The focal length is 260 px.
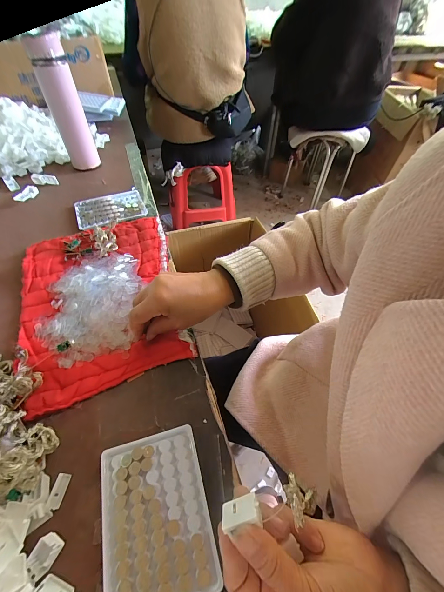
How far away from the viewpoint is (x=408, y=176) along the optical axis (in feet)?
0.639

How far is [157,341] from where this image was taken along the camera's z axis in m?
0.349

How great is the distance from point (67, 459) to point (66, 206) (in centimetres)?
47.9

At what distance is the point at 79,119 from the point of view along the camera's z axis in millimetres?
576

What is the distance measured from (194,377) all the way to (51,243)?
13.77 inches

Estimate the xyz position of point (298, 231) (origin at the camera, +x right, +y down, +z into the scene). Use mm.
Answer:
(102, -86, 351)

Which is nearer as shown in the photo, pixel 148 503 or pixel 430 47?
pixel 148 503

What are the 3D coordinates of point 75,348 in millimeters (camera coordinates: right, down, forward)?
(-190, 68, 339)

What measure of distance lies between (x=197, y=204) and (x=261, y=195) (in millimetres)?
452

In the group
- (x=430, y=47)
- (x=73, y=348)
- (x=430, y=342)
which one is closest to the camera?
(x=430, y=342)

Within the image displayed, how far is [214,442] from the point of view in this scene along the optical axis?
0.285m

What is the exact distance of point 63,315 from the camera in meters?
0.363

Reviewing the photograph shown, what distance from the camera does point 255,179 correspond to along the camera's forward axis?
195.3 cm

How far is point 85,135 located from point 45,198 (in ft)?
0.573

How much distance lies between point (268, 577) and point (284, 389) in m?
0.242

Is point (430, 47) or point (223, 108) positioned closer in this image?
point (223, 108)

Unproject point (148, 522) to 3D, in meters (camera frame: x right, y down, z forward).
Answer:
(-0.068, 0.208, 0.240)

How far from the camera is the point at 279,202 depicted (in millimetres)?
1797

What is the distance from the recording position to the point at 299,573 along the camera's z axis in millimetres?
166

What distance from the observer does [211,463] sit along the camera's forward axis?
274 mm

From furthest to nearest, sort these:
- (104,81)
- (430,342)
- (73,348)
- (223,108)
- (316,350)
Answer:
1. (223,108)
2. (104,81)
3. (316,350)
4. (73,348)
5. (430,342)

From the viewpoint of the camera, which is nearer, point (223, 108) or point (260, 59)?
point (223, 108)

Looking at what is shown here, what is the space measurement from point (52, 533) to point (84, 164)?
2.205 feet
